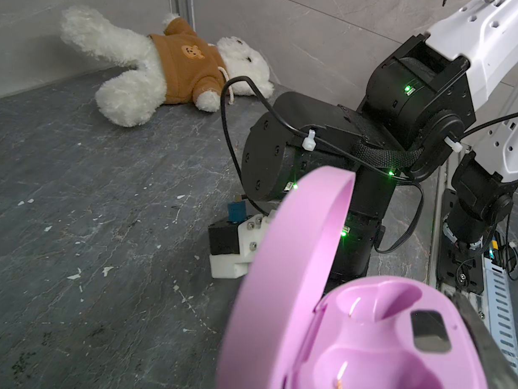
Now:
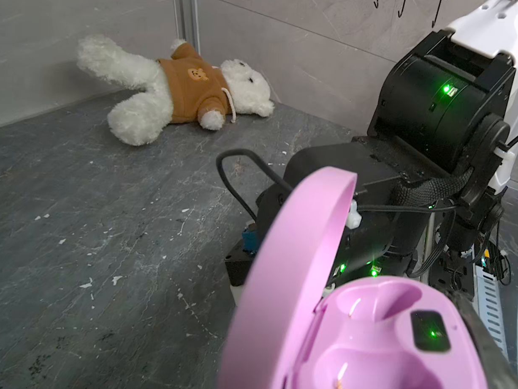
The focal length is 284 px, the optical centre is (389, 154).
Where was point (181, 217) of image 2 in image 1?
[176, 203]
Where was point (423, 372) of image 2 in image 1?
on the gripper
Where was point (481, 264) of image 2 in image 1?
[490, 256]
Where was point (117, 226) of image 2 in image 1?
[108, 213]
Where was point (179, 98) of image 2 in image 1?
[172, 77]
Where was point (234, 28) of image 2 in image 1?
[231, 3]
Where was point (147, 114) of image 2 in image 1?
[138, 94]
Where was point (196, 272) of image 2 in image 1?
[193, 263]
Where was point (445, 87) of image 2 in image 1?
moved
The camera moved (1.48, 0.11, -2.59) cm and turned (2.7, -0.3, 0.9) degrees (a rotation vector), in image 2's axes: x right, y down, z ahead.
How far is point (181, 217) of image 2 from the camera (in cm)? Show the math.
Match in image 1: (176, 203)
Lens distortion: small
Without the rotation = (176, 203) rotated by (-2.7, 0.3, -0.9) degrees = (177, 220)
Parallax in x = 177 − 181 = -4 px, too small to triangulate
Depth by eye ≈ 41.2 cm
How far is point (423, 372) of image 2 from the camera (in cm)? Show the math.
Match in image 1: it moves with the camera, so can't triangulate
Depth by eye ≈ 5.7 cm
